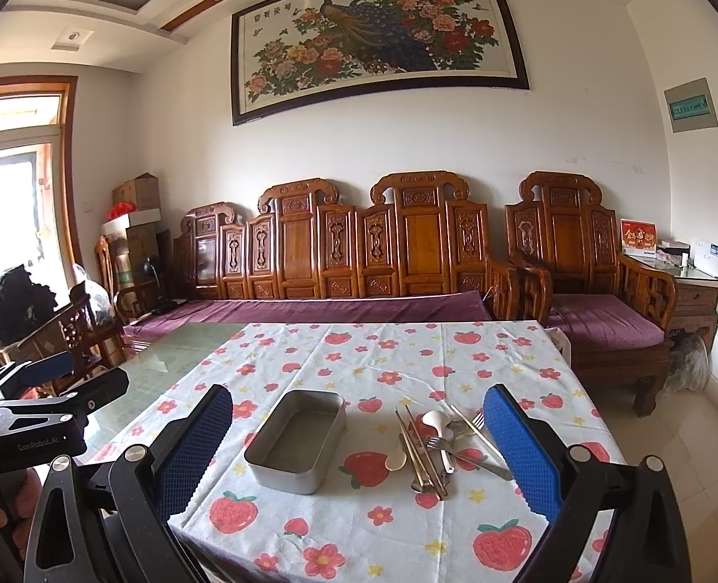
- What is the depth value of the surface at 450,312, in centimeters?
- 129.1 cm
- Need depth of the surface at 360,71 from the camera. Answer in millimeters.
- 1432 mm
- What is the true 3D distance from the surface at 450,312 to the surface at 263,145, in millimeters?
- 1470 mm
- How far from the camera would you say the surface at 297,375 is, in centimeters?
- 73.2 cm
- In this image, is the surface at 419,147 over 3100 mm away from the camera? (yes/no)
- no
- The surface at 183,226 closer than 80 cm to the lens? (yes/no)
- no
